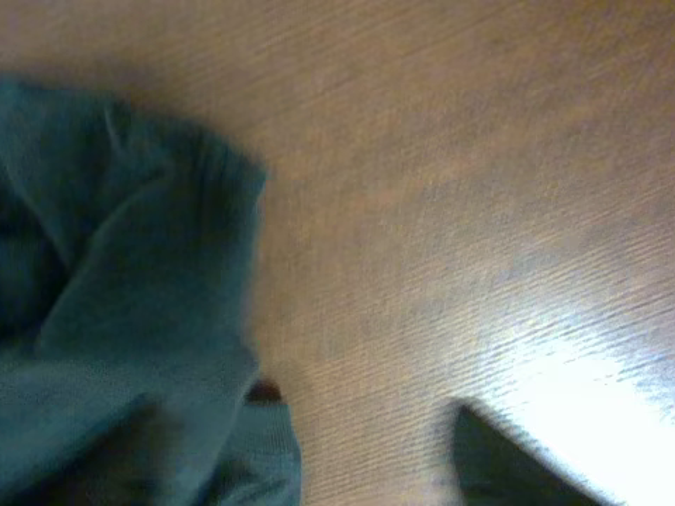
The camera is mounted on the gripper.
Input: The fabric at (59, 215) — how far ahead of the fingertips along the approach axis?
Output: 10.2 cm
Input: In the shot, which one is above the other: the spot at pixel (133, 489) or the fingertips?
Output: the fingertips
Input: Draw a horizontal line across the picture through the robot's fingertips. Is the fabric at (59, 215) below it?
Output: no
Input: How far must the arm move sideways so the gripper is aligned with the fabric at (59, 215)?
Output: 10.2 cm left
